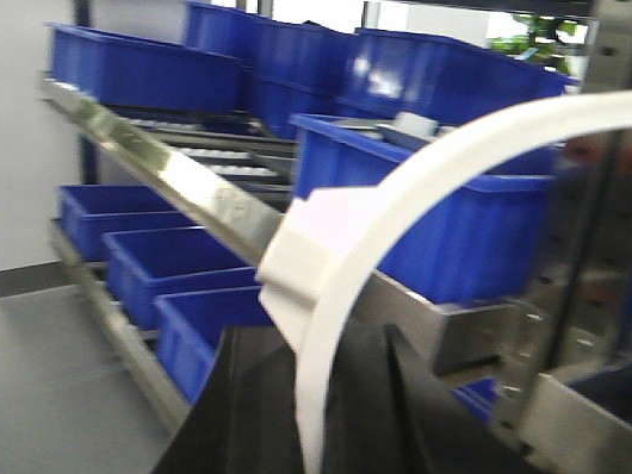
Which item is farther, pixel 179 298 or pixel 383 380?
pixel 179 298

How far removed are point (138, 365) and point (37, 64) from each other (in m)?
1.231

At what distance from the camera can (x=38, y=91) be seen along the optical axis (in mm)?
2071

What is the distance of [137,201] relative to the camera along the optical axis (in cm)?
221.5

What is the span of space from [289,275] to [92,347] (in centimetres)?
223.6

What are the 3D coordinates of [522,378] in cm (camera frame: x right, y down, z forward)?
(24.7, 16.9, 72.2)

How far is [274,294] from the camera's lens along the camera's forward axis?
0.096 m

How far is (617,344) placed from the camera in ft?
2.126

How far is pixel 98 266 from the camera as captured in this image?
182.8 cm

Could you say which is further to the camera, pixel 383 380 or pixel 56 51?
pixel 56 51

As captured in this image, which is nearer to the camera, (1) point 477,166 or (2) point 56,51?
(1) point 477,166

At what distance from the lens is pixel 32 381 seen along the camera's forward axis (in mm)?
1949

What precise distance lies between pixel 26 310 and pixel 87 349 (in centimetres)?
40.2

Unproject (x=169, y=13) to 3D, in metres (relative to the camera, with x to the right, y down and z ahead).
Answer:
(-0.562, -0.862, 2.235)

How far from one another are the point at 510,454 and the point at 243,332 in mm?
48

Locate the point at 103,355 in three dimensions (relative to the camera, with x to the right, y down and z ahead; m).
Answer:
(-0.751, 0.418, 2.104)

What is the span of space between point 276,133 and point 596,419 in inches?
51.73

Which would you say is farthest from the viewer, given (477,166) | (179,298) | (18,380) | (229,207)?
(18,380)

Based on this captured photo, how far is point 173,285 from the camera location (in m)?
1.549

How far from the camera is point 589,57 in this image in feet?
2.020

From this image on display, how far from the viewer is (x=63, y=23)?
203.2 cm

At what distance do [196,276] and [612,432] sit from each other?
1.227 metres

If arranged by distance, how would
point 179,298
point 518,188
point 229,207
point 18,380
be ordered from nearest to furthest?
point 518,188 < point 229,207 < point 179,298 < point 18,380
